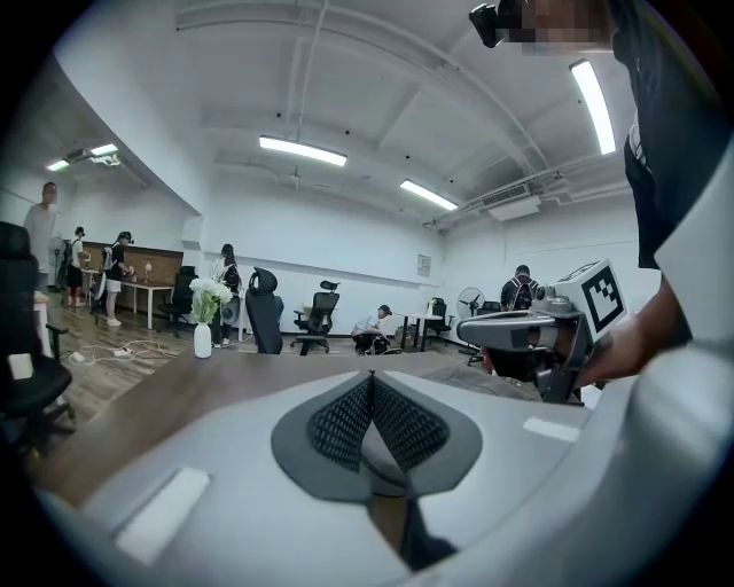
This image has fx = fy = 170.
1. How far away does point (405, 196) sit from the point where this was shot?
349.9 centimeters
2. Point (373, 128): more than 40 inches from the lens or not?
yes
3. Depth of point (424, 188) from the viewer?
240.2 centimeters
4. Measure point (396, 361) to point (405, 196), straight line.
368.0 centimeters
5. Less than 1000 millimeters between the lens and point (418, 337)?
no
